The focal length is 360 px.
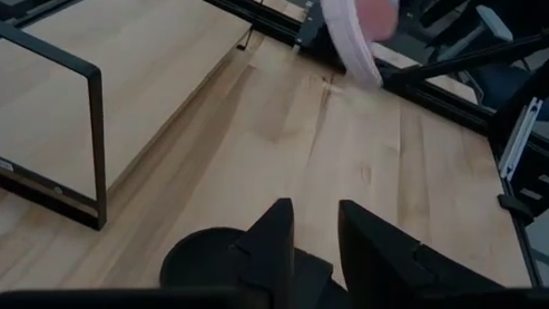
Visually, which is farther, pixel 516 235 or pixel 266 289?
pixel 516 235

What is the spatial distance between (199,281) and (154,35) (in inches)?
13.30

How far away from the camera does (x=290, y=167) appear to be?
1.506 feet

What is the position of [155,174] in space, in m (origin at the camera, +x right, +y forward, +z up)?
(-0.126, 0.386, -0.021)

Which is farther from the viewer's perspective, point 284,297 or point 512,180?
point 512,180

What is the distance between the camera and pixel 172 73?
445 mm

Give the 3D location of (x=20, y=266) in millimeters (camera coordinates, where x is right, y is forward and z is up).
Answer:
(-201, 287, -88)

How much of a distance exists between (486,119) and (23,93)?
2.456 ft

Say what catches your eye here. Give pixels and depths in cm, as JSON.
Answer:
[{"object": "shelf", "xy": [37, 98], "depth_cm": 35.0}]

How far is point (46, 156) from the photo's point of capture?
0.311 metres

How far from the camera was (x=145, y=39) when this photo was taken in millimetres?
473

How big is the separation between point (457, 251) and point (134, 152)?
0.407 meters

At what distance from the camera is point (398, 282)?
6.3 centimetres

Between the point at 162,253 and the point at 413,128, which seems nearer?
the point at 162,253

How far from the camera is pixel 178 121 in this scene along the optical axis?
449 millimetres

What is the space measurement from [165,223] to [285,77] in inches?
13.29

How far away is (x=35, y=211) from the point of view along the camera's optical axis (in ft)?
1.047

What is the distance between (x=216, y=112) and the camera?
19.08 inches
